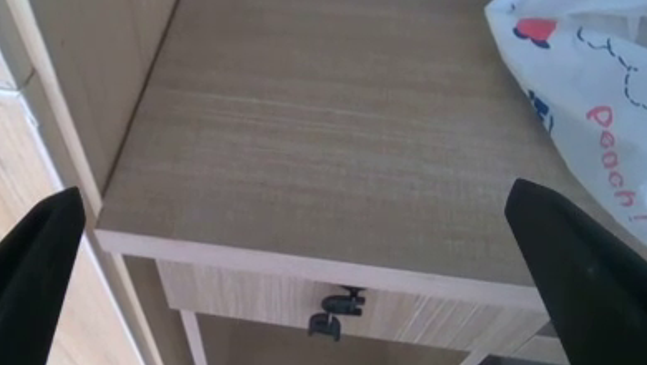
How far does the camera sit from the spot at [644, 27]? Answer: 0.522 meters
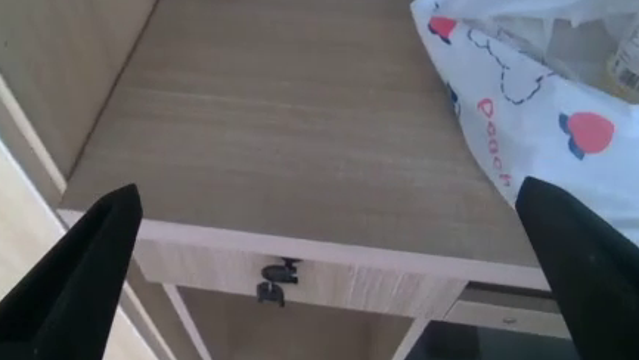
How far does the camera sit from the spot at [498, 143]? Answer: 0.356 meters
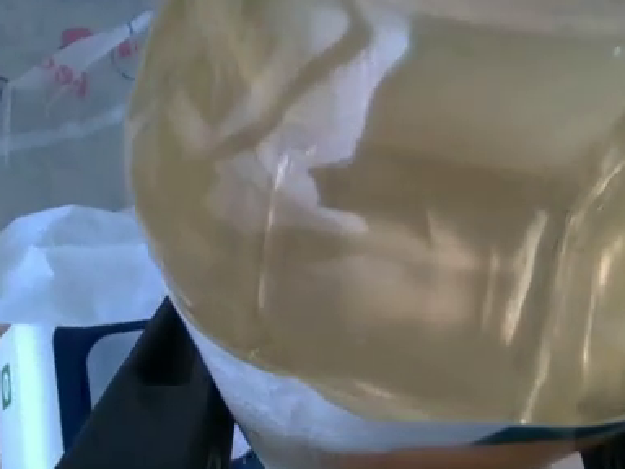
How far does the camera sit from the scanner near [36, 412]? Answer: 0.215 meters
